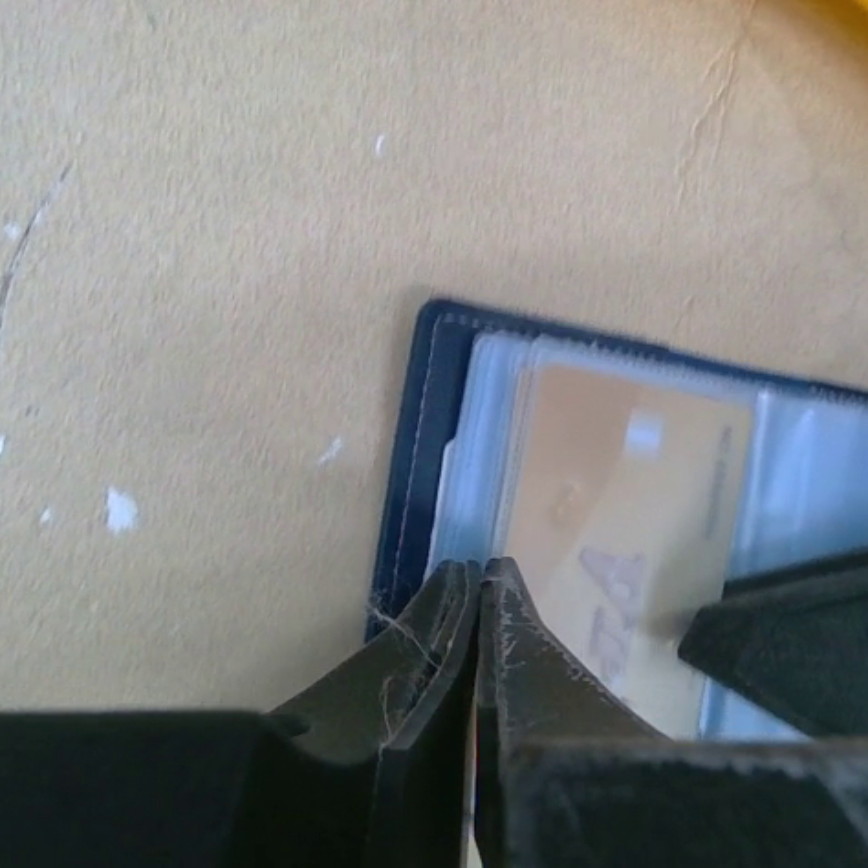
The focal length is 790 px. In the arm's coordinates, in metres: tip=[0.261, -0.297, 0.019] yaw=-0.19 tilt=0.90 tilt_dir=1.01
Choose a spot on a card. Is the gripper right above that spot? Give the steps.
Card: at (625, 477)
Going straight down, the gripper lands at: (455, 568)
Offset right in the picture ≈ 0.037 m
Offset up in the picture ≈ 0.018 m
Picture right, in the arm's axes = (cos(yaw), sin(yaw)) = (cos(-0.19), sin(-0.19)) = (0.982, -0.189)
Picture up, in the arm's axes = (-sin(yaw), cos(yaw)) = (0.189, 0.982)
Move = offset right × picture right + offset up × picture up = 0.037 × (0.982, -0.189) + 0.018 × (0.189, 0.982) = (0.040, 0.011) m
Goal = tip + move = (0.261, -0.297) + (0.040, 0.011) = (0.301, -0.286) m
Distance to move = √(0.040² + 0.011²) = 0.041 m
Lined up (within 0.02 m)? 0.041 ≥ 0.02, so no
